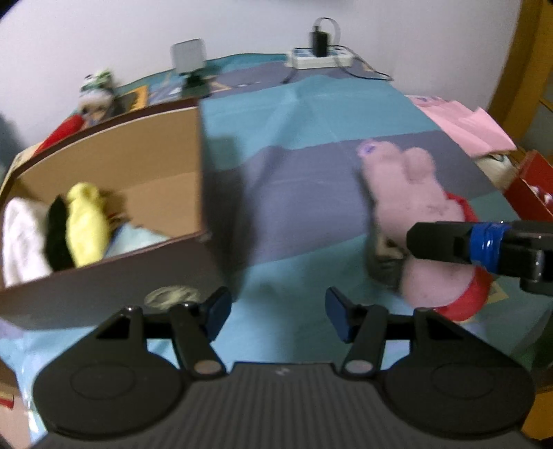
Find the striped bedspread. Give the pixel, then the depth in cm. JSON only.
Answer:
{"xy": [311, 114], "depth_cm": 40.8}

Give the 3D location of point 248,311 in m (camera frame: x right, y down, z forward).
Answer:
(-0.033, 0.074, 0.222)

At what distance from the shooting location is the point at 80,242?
21.2 centimetres

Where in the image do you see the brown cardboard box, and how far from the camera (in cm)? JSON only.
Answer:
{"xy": [114, 287], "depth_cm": 15.2}

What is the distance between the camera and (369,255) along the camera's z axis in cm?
21.8

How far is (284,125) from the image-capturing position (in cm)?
38.2

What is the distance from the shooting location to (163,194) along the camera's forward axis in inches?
12.11

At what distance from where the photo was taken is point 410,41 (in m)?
0.608

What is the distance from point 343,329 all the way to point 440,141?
0.431m

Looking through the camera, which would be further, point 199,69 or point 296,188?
point 199,69

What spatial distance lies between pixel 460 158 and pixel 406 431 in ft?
1.516

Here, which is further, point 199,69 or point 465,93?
point 465,93

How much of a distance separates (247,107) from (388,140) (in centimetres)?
25.2

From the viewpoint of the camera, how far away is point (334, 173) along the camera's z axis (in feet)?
1.071

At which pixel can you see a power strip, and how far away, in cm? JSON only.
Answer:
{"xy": [320, 59], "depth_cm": 53.3}

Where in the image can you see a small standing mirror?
[188,59]

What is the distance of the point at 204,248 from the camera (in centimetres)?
14.9

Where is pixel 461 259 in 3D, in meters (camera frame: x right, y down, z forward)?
(0.080, 0.014, 0.097)

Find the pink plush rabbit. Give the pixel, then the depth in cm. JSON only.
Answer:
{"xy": [411, 204], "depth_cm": 18.9}

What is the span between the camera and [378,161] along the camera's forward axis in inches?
8.29

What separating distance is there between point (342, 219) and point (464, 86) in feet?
3.594

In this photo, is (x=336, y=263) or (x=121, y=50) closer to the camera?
(x=336, y=263)

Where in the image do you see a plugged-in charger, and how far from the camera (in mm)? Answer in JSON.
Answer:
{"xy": [319, 40], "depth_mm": 492}
